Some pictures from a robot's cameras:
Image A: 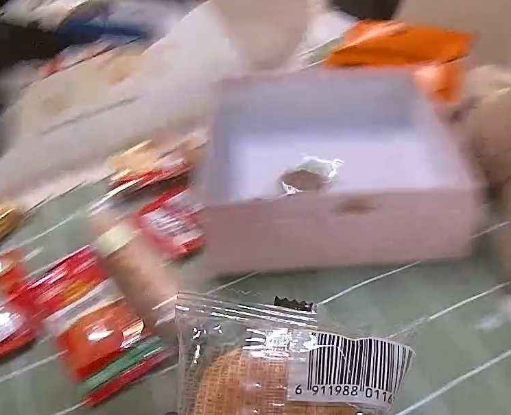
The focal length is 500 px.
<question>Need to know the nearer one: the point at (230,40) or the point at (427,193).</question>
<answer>the point at (427,193)</answer>
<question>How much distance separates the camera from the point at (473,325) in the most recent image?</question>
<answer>0.304 m</answer>
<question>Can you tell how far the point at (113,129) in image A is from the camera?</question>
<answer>0.508 m</answer>
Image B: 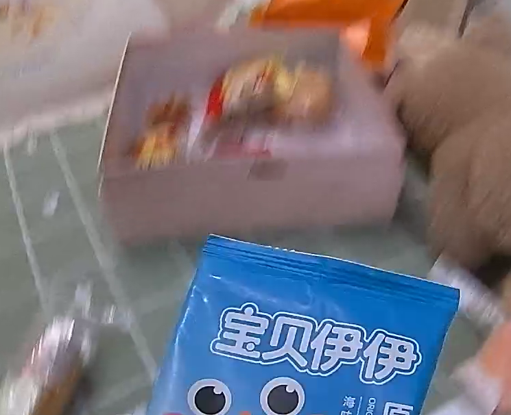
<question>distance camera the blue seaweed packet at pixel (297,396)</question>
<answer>0.104 m</answer>
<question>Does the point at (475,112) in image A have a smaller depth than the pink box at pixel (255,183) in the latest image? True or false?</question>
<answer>false</answer>
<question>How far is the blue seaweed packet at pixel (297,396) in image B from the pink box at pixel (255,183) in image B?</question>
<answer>0.230 m</answer>
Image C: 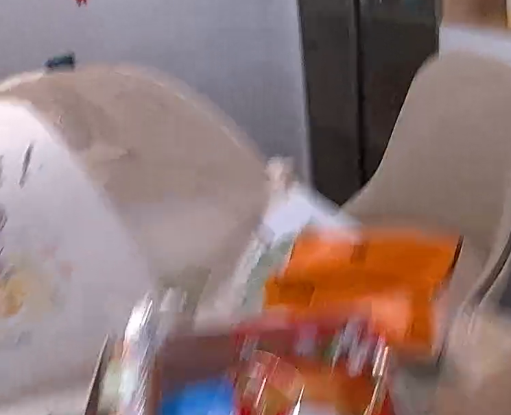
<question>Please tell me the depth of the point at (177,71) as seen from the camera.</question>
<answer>1.951 m</answer>
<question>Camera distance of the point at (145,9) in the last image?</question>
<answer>1.822 m</answer>
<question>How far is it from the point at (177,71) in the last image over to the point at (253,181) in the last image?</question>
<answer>1.382 m</answer>
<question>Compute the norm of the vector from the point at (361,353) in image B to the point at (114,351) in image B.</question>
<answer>0.218 m</answer>
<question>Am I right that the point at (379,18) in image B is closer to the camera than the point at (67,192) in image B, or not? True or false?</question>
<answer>false</answer>
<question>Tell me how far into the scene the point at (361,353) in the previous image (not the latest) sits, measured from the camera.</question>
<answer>0.108 m</answer>
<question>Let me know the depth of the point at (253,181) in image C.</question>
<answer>0.701 m</answer>
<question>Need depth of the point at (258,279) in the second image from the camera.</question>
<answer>0.119 m</answer>
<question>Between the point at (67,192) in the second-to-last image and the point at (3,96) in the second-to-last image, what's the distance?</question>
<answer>0.158 m</answer>
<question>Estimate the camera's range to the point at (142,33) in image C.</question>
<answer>1.847 m</answer>
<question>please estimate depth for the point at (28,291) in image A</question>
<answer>0.372 m</answer>
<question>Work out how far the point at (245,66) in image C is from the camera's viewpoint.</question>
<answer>2.047 m</answer>
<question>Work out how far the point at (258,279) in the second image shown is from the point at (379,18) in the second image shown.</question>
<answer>0.424 m</answer>
